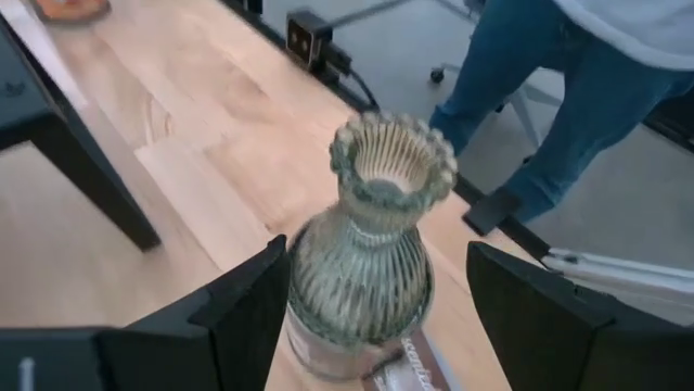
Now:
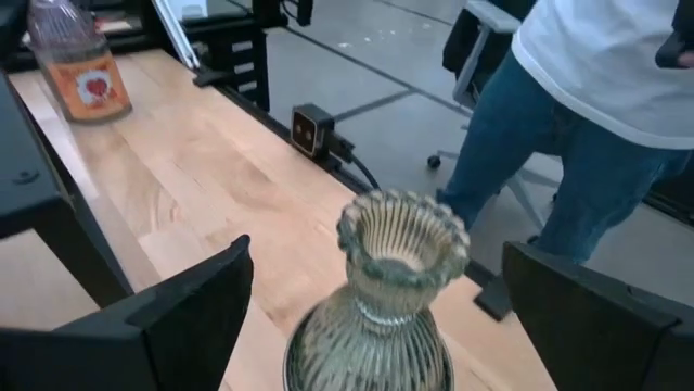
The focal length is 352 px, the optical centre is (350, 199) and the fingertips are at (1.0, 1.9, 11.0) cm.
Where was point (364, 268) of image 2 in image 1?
[354, 190]
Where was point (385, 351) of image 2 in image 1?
[372, 262]
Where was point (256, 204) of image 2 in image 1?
[251, 118]
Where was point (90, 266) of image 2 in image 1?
[90, 177]
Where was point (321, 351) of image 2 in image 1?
[315, 261]
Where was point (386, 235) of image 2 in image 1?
[378, 157]
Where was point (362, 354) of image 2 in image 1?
[352, 264]
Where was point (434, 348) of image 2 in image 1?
[417, 260]
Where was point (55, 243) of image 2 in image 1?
[54, 157]
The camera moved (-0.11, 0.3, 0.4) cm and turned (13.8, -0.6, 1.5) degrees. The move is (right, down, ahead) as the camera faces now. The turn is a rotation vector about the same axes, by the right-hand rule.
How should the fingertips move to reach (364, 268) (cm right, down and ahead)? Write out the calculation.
Match in image 1: (354, 190)
Lens distortion: small
With the camera's turn undone = (354, 190) rotated by (-13.8, 0.6, -1.5) degrees = (359, 276)
Parallax in y = 276 − 268 = 8 px, too small to triangulate
Estimated depth ≈ 9.1 cm
Right of the camera = (x − centre x) × depth ÷ focal length = (364 − 350) × 9.1 ÷ 352 = 0.4 cm
Down from the camera = (y − centre y) × depth ÷ focal length = (268 − 199) × 9.1 ÷ 352 = 1.8 cm
Offset = (right, down, depth) − fingertips = (0.4, 1.8, 9.1) − (1.0, 1.9, 11.0) = (-0.6, -0.1, -1.9) cm
Between the fingers? yes
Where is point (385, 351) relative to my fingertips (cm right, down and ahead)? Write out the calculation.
Match in image 1: (372, 262)
Lens distortion: small
With the camera's turn undone = (372, 262) rotated by (-13.8, 0.6, -1.5) degrees = (380, 355)
Parallax in x = 380 − 385 = -5 px, too small to triangulate
Estimated depth ≈ 11.8 cm
Right of the camera = (x − centre x) × depth ÷ focal length = (385 − 350) × 11.8 ÷ 352 = 1.2 cm
Down from the camera = (y − centre y) × depth ÷ focal length = (351 − 199) × 11.8 ÷ 352 = 5.1 cm
Offset = (right, down, depth) − fingertips = (1.2, 5.1, 11.8) − (1.0, 1.9, 11.0) = (0.2, 3.2, 0.8) cm
Between the fingers? no
